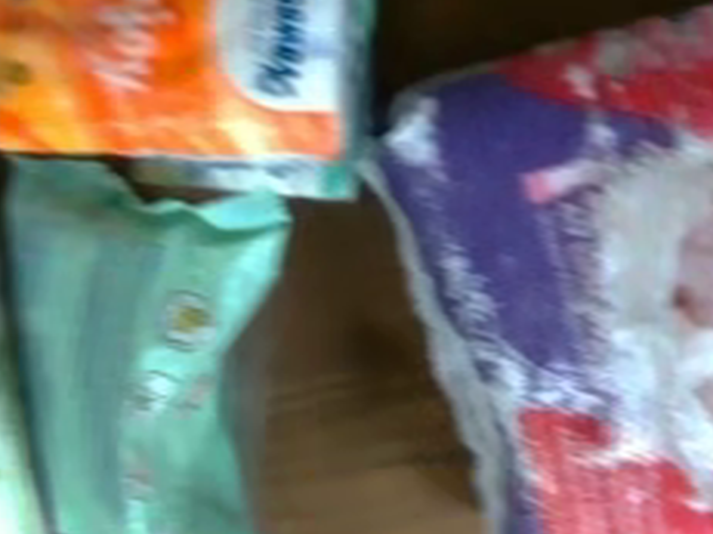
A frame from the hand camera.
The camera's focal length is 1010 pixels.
the depth at the surface at column 152, row 282? [centimeters] Roughly is fine.
22 cm

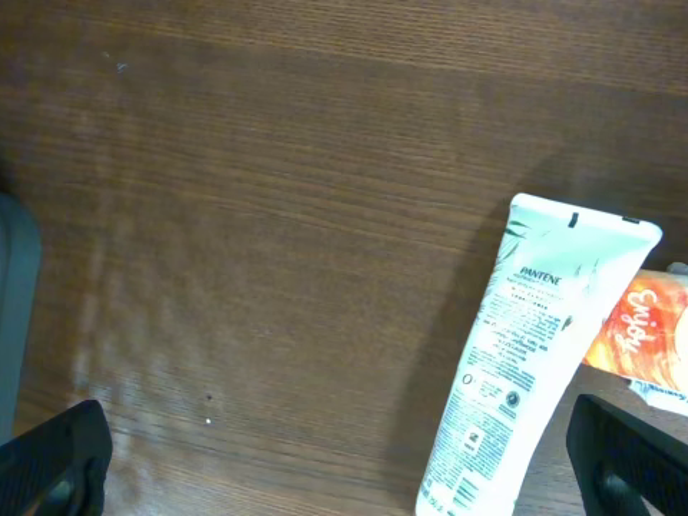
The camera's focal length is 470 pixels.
the depth at the surface at column 89, row 73? [centimeters] Roughly is fine.
31 cm

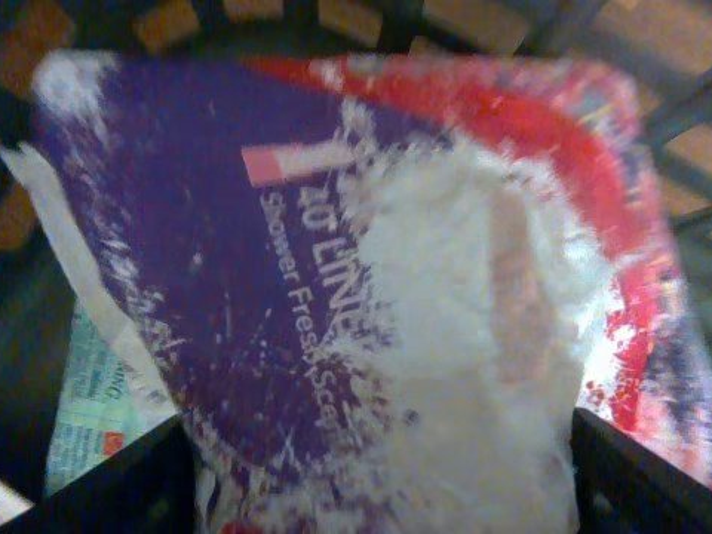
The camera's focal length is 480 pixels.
the depth at the surface at column 129, row 48? [centimeters] Roughly is fine.
13 cm

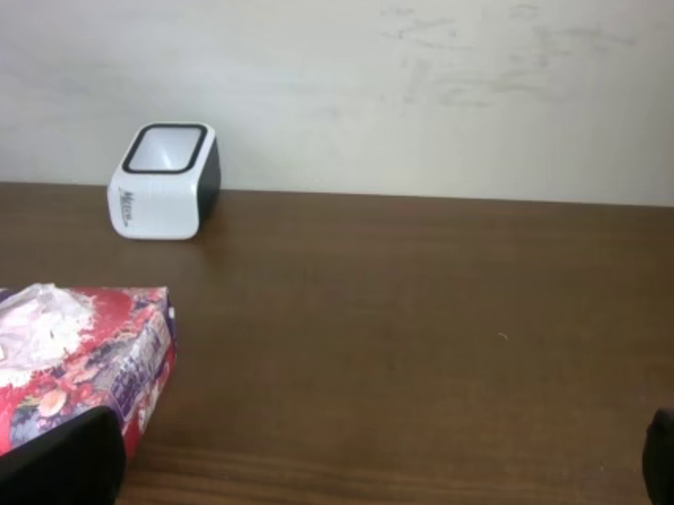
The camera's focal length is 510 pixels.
the depth at the surface at column 662, row 273? [centimeters] Roughly is fine.
46 cm

